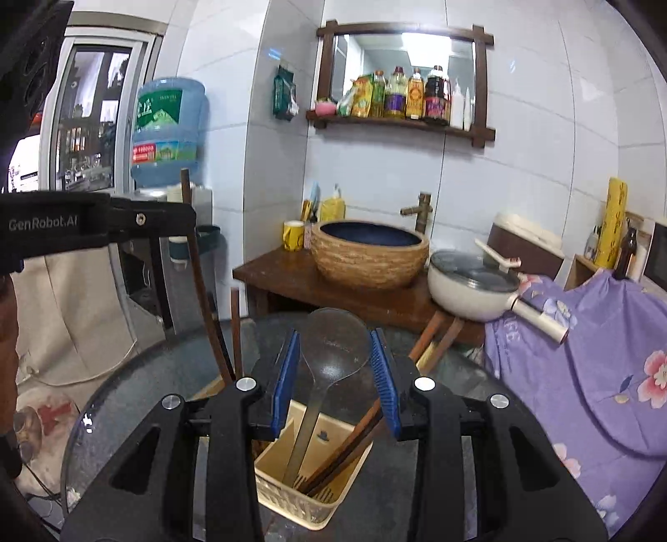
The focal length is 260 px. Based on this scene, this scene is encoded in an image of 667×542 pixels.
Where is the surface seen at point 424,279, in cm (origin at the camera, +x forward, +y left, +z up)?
(85.2, -31.4, -3.6)

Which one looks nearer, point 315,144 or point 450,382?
point 450,382

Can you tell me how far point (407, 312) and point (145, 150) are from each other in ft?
3.100

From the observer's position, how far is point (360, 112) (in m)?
0.856

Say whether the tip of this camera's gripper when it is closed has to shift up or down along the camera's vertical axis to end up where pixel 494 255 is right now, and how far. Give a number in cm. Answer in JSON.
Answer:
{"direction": "up", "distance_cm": 7.5}

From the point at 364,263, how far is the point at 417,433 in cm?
61.9

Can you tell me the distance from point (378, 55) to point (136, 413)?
1.376 metres

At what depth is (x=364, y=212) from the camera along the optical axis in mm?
1073

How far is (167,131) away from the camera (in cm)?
60.6

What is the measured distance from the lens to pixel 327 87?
924mm

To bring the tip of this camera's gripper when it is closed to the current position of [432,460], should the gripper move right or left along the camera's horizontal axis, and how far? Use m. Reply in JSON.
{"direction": "right", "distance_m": 0.023}

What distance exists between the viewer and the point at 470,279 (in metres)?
0.578

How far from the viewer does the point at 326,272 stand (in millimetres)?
767

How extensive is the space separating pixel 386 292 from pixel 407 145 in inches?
23.77

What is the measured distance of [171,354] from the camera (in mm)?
409

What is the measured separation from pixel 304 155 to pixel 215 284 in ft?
2.234

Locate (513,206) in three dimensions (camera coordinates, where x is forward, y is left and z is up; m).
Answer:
(0.822, -0.722, 0.250)

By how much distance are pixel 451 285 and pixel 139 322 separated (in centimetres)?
115.8

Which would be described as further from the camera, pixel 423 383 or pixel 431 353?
pixel 431 353

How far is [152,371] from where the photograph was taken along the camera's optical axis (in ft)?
1.166

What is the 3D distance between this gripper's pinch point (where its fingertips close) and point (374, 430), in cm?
8.6

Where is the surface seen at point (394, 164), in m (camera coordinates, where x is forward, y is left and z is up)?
(0.962, -0.248, 0.424)

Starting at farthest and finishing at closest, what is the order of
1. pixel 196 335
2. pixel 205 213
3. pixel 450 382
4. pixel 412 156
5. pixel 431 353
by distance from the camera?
1. pixel 412 156
2. pixel 205 213
3. pixel 196 335
4. pixel 450 382
5. pixel 431 353

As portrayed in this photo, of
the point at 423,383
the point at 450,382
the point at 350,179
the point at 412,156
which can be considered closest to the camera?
the point at 423,383

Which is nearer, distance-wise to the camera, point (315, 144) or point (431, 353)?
point (431, 353)

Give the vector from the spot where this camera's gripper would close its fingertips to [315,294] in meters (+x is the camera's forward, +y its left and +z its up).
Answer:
(0.584, 0.052, -0.033)

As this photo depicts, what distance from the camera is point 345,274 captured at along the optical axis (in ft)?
2.357
